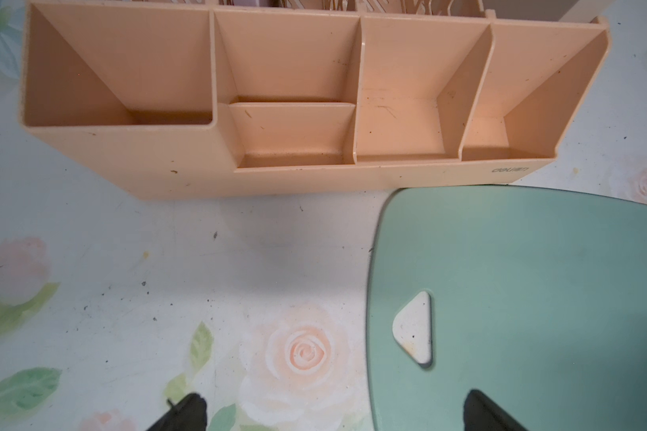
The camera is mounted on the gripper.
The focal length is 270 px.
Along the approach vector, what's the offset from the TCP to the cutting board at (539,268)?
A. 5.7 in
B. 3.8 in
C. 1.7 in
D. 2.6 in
A. 5.7 in
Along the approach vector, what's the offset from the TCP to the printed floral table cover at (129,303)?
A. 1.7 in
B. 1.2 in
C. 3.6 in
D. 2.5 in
C. 3.6 in
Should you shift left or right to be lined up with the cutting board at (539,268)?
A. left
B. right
B. right
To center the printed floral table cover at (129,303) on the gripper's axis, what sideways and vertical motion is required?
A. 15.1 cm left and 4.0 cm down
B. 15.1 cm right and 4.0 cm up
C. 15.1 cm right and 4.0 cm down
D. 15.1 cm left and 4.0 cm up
A. 15.1 cm left and 4.0 cm down
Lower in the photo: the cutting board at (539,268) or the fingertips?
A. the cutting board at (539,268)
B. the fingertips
B. the fingertips
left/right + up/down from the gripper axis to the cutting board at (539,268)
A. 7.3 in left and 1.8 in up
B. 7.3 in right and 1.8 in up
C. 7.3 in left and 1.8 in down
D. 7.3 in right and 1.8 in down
D. 7.3 in right and 1.8 in down
